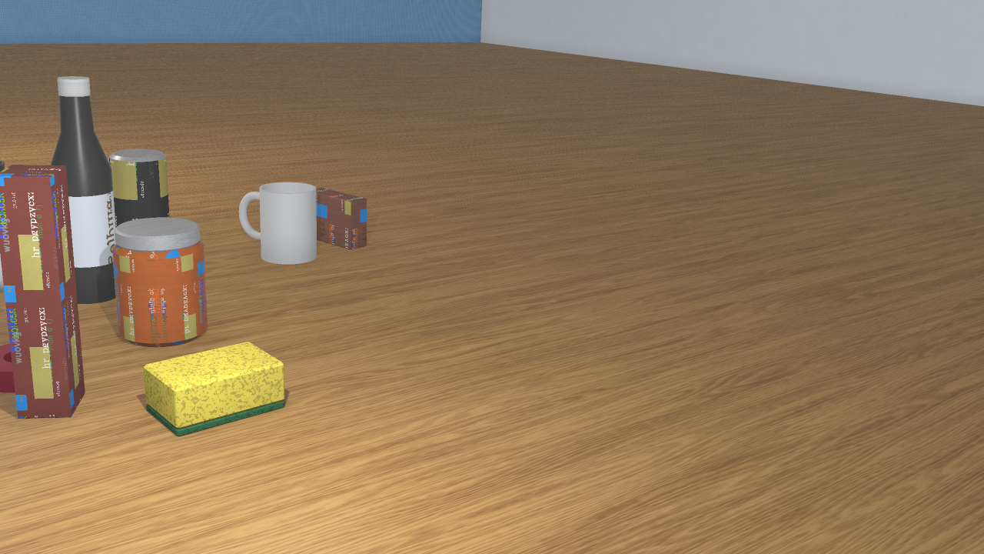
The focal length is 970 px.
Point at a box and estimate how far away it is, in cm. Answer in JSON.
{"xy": [341, 218], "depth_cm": 126.5}
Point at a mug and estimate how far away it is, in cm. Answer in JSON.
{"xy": [284, 221], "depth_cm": 117.7}
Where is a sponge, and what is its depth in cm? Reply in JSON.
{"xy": [214, 388], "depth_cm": 75.3}
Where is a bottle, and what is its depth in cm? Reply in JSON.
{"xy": [87, 192], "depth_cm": 99.1}
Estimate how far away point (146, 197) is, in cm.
118.1
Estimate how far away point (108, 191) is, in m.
1.01
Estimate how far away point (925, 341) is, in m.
1.03
